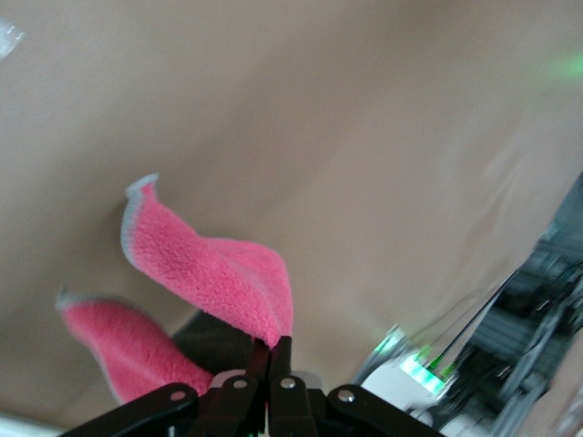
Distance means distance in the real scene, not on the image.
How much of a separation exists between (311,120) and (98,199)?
0.262 m

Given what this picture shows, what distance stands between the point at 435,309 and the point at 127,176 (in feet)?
2.002

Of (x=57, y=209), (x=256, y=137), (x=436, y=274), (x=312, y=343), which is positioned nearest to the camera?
(x=57, y=209)

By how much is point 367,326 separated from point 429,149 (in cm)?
31.5

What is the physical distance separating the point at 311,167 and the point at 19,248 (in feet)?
1.074

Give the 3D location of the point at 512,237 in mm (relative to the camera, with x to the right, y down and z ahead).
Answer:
(495, 34, 796)

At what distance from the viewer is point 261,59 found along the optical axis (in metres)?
0.399

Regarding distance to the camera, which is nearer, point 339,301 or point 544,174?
point 339,301

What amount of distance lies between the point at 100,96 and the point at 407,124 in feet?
1.367

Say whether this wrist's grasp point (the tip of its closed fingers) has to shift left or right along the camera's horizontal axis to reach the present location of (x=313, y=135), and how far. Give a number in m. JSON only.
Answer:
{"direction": "right", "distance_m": 0.036}

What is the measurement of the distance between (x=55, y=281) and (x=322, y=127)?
0.348 metres

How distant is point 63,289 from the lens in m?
0.348

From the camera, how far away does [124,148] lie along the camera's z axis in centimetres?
34.7

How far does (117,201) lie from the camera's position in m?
0.355

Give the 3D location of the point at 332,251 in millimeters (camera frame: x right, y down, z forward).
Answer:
(57, 43, 523)

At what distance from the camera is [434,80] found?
0.550m

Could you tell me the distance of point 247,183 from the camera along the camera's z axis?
425 millimetres

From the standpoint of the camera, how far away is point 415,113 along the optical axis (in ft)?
1.791

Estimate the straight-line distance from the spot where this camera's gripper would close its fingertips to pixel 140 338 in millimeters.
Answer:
67

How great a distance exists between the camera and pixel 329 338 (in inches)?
22.15

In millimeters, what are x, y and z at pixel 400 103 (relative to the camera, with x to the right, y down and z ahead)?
(158, -178, 524)

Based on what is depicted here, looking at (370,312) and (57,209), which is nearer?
(57,209)

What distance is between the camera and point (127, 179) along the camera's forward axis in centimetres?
35.6

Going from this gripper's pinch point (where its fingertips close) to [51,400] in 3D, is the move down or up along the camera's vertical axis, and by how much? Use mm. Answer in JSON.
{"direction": "down", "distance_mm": 124}

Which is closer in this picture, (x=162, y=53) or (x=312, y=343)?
(x=162, y=53)

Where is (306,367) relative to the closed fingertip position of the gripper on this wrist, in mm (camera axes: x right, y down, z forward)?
(29, 165, 387)

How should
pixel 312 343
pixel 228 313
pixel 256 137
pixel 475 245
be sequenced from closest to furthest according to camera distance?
1. pixel 228 313
2. pixel 256 137
3. pixel 312 343
4. pixel 475 245
